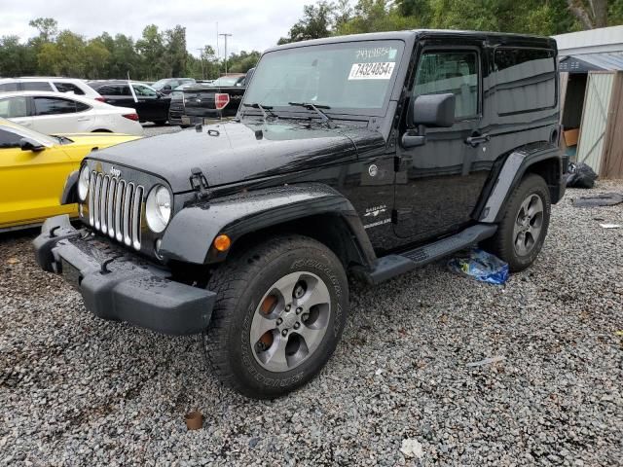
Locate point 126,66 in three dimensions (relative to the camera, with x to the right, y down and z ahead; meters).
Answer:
(-27.56, -24.81, 73.62)

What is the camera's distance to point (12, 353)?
321 cm

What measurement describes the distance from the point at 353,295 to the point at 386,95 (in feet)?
5.21

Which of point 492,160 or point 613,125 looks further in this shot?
point 613,125

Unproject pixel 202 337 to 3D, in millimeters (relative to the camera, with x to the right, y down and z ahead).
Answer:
(-535, 511, 2441)

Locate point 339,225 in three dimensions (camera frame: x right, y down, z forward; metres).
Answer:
(0.16, -0.05, 2.86)

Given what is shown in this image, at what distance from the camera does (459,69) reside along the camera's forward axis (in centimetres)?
361

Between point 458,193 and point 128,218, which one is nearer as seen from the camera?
point 128,218

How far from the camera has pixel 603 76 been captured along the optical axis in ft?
28.4

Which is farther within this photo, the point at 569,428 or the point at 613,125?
the point at 613,125

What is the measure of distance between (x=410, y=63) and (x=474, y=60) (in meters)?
0.79

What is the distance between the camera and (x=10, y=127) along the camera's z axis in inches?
206

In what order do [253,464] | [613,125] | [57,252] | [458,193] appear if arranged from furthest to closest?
1. [613,125]
2. [458,193]
3. [57,252]
4. [253,464]

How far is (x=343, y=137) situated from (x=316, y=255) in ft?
2.55

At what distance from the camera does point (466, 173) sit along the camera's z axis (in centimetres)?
378

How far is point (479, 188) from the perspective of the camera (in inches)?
157

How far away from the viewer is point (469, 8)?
2292cm

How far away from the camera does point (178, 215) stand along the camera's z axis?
7.73 ft

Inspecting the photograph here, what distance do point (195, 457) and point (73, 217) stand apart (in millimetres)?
3127

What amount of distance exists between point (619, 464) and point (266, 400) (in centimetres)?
171

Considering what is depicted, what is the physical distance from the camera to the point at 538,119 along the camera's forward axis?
4.39 m

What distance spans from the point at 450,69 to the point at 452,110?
2.42ft

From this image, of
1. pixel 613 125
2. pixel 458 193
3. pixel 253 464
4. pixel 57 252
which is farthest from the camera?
pixel 613 125
